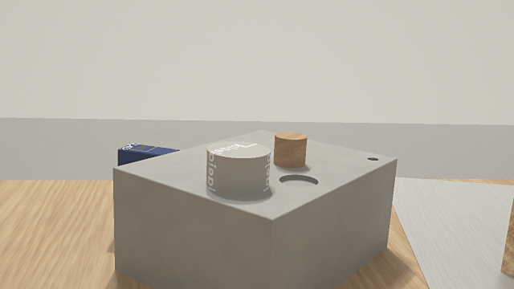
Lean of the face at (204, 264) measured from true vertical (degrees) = 0
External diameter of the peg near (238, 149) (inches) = 1.5
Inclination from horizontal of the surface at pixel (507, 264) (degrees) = 90
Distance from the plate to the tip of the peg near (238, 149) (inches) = 0.9
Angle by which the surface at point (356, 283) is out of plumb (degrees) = 90
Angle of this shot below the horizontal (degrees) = 14
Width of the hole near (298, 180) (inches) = 1.0
